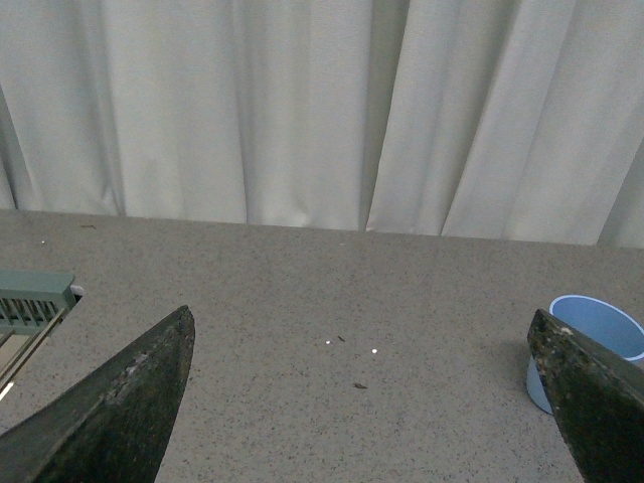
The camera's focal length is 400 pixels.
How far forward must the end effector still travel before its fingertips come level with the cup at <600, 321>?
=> 8.6 inches
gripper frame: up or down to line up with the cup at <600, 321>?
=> down
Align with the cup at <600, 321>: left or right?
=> right
